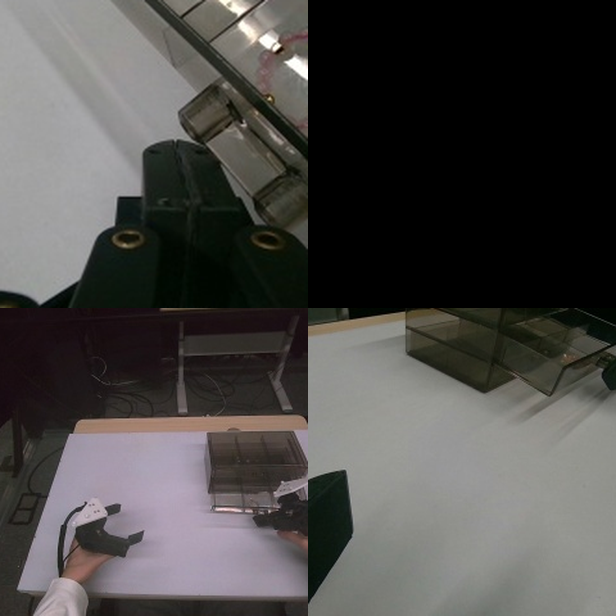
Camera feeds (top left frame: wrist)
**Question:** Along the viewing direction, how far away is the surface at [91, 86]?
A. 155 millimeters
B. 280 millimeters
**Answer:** A. 155 millimeters

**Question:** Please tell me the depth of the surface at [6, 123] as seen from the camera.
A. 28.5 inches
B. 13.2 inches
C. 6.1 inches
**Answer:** C. 6.1 inches

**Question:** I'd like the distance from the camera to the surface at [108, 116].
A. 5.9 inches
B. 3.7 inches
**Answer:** A. 5.9 inches

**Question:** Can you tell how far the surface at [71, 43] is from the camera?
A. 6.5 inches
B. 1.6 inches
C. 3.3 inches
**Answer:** A. 6.5 inches

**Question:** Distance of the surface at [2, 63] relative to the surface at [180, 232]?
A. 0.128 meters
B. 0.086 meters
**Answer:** A. 0.128 meters

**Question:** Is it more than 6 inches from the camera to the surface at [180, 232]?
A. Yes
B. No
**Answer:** B. No

